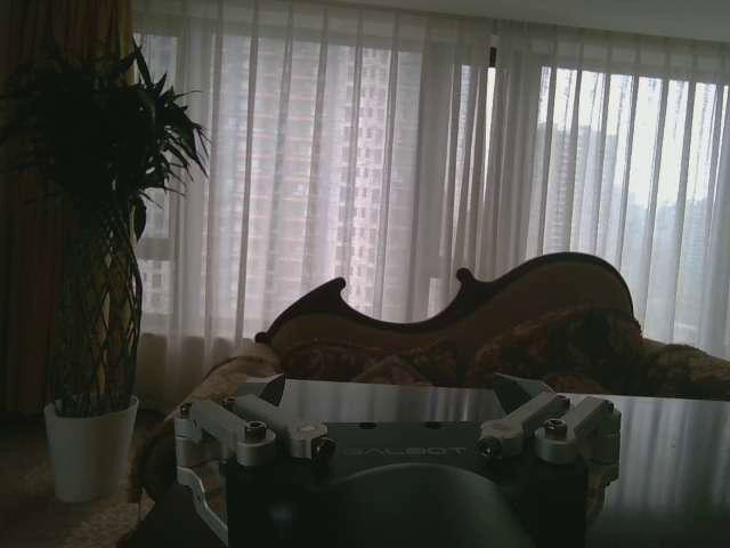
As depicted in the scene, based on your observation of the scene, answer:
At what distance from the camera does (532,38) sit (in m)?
2.558

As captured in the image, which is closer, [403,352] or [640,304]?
[403,352]

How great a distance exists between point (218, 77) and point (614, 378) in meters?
2.399

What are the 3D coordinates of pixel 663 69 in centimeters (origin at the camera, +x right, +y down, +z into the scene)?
(174.5, -123.9, 261.6)

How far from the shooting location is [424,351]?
179.4 cm

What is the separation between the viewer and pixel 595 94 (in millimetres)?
2606

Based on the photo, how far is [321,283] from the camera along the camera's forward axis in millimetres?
2500

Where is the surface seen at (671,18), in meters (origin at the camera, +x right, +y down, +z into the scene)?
(1.503, -1.287, 2.198)

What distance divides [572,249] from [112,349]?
2.415 m

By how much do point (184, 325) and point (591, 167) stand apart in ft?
8.267

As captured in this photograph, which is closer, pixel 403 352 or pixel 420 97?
pixel 403 352

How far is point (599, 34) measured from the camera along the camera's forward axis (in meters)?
2.582

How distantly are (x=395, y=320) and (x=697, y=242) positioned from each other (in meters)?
1.889

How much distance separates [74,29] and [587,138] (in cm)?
280.4

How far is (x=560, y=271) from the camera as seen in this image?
1.971 metres

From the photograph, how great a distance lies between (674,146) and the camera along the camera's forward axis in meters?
2.645

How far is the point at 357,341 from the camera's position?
1853 mm

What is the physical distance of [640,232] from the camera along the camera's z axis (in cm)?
266.0

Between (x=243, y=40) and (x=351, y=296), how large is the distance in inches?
59.41

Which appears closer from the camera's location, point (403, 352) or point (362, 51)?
point (403, 352)

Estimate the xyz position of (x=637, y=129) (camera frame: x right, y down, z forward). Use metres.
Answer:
(1.597, -0.887, 2.628)
